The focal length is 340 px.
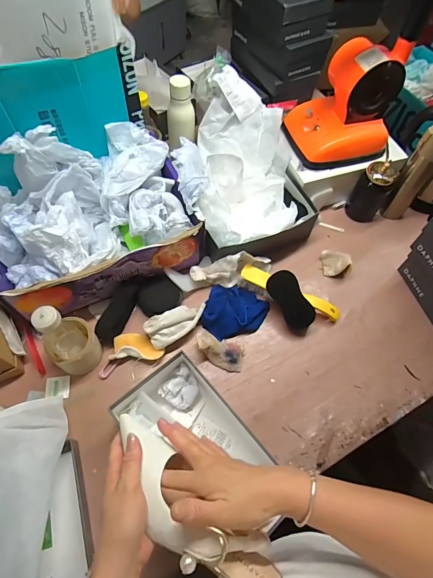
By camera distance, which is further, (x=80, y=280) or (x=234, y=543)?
(x=80, y=280)

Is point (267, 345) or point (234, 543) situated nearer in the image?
point (234, 543)

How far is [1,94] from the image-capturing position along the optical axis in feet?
1.956

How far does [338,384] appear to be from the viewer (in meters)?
0.675

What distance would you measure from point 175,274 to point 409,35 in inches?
25.62

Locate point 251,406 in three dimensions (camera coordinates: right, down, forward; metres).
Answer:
(0.066, 0.225, 0.653)

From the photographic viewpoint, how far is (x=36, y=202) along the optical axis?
2.285 ft

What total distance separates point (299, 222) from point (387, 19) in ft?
4.002

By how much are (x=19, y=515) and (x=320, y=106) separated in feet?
3.182

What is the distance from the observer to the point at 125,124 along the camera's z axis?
709 mm

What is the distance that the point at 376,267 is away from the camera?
805 mm

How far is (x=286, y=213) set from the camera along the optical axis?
73.8 cm

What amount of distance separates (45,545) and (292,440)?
43.2 cm

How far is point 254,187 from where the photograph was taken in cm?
80.9

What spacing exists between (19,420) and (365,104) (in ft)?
2.957

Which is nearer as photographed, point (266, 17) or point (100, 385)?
point (100, 385)

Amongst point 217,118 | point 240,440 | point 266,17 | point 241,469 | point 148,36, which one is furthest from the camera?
point 148,36

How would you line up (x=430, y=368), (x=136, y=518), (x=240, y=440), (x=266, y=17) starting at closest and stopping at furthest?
(x=136, y=518) < (x=240, y=440) < (x=430, y=368) < (x=266, y=17)

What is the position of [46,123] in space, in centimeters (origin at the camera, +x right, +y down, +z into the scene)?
(-32.9, -31.8, 65.6)

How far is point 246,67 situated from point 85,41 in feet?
2.297

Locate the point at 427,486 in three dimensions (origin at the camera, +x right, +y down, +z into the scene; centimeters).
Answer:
(52.1, 48.8, 84.2)

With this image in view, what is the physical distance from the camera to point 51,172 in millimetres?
674

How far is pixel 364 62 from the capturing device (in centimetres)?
67.4
